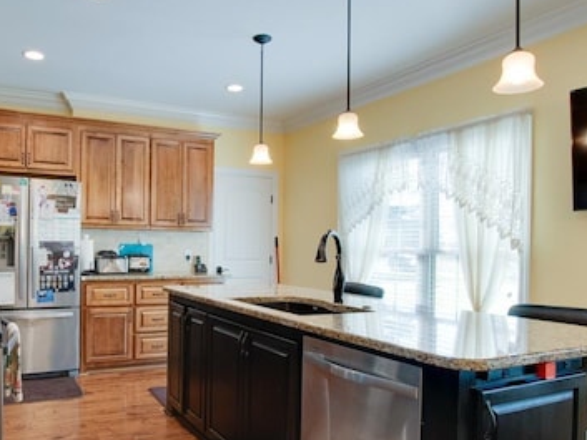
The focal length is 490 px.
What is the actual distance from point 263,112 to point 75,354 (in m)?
3.33

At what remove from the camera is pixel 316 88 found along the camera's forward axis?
4.89 meters

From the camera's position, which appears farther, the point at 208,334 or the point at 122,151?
the point at 122,151

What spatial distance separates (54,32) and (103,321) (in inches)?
96.9

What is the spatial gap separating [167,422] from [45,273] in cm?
179

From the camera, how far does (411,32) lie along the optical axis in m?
3.69

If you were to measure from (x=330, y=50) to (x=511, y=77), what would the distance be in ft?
6.03

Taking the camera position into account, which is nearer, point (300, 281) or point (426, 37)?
point (426, 37)

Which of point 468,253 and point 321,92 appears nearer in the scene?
point 468,253

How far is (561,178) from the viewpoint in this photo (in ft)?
11.4

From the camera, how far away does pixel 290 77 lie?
453 centimetres

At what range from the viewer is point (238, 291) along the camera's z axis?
3074 millimetres

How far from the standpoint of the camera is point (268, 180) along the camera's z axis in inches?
238

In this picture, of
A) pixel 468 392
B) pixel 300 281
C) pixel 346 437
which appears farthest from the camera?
pixel 300 281

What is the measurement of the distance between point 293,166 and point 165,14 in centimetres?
303

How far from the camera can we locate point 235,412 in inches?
96.7

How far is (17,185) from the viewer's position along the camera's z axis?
12.8 ft

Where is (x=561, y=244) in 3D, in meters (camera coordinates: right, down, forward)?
(1.65, 0.18, 3.46)

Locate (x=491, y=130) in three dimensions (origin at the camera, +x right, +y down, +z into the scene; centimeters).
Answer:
(136, -62, 385)

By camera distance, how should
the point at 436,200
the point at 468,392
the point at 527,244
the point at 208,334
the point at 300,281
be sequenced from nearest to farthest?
the point at 468,392 → the point at 208,334 → the point at 527,244 → the point at 436,200 → the point at 300,281

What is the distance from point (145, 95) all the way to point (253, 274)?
243cm

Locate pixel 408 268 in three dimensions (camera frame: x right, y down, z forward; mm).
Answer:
(954, 432, 4484)

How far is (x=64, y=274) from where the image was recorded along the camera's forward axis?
4.05 metres
